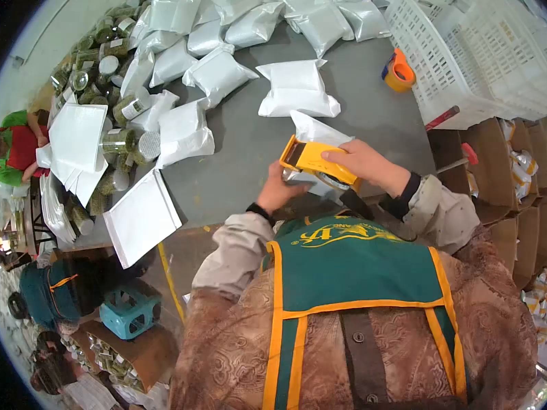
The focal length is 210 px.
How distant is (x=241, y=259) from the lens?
1.222ft

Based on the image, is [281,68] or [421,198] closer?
[421,198]

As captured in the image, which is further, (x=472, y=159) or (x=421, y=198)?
(x=472, y=159)

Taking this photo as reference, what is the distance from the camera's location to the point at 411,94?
534mm

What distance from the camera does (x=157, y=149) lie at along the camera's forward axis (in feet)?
1.831

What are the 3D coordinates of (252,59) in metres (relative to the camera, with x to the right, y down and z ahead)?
(-0.085, -0.510, 0.609)

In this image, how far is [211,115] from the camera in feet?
2.054

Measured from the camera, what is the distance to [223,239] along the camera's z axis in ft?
1.310

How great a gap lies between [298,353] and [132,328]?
156.7 cm

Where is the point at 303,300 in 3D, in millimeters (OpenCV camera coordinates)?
(28, 94, 191)

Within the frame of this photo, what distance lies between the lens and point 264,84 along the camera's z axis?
591 millimetres

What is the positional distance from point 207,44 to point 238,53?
0.399 ft

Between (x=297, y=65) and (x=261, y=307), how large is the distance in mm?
596

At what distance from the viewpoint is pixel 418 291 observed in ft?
0.511

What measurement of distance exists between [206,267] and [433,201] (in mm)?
402

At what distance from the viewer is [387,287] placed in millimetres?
172

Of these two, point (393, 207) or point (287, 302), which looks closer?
point (287, 302)

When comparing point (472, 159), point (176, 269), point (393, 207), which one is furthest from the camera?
point (176, 269)

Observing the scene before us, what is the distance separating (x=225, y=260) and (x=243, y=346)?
0.685 feet

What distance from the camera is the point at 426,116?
535 millimetres

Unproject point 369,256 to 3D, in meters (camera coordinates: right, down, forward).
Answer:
(0.107, 0.059, 0.215)

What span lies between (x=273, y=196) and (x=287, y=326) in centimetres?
30.2

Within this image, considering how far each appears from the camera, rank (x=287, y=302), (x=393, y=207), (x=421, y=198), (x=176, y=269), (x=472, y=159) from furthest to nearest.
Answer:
1. (x=176, y=269)
2. (x=472, y=159)
3. (x=393, y=207)
4. (x=421, y=198)
5. (x=287, y=302)
